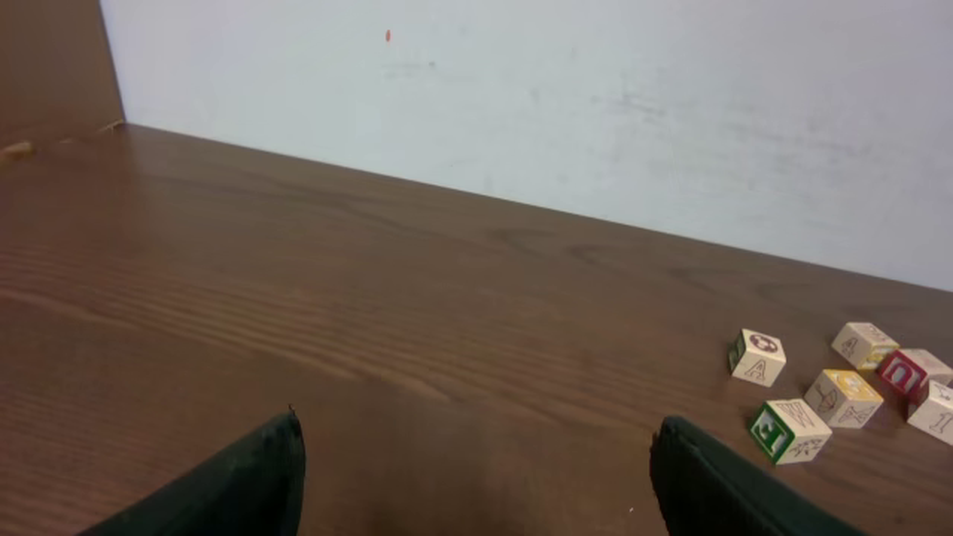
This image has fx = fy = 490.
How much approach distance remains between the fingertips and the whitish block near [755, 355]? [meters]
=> 0.234
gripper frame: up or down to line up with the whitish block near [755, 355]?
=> down
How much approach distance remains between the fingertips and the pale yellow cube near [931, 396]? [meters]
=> 0.211
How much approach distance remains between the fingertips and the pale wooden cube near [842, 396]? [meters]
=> 0.200
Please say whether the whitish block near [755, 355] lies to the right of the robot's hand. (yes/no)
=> Yes
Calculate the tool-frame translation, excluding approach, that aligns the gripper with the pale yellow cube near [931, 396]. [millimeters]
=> right 338 and down 172
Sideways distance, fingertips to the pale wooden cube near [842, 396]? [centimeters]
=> right 26.2
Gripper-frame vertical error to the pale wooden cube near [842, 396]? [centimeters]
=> down 16.3
